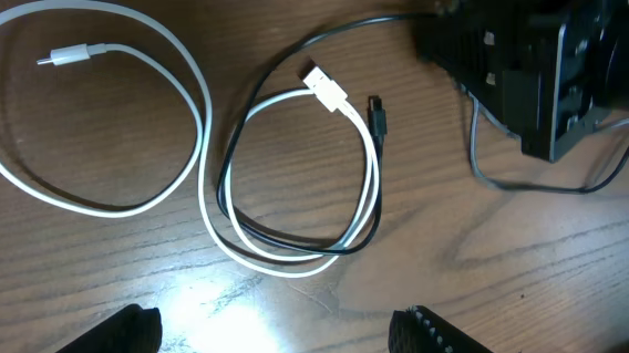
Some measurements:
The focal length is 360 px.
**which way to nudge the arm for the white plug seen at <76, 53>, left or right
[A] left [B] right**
A

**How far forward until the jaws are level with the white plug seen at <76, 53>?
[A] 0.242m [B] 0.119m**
B

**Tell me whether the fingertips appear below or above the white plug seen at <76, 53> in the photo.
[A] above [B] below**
B

